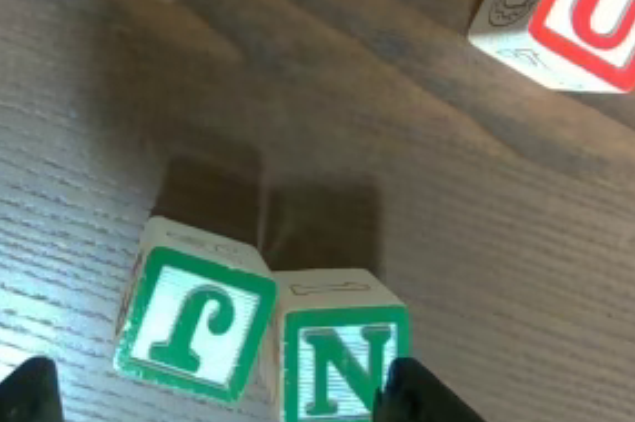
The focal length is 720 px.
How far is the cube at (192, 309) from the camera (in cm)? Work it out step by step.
Real size ≈ 3.1 cm
Opposite edges: (128, 291), (264, 331)
Size in the image = √((264 − 128)² + (331 − 291)²) = 142 px
Distance from the camera = focal length × real size / size in the image = 720 × 3.1 / 142 = 15.7 cm
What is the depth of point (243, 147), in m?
0.19
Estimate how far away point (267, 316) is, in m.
0.16
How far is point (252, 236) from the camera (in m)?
0.19
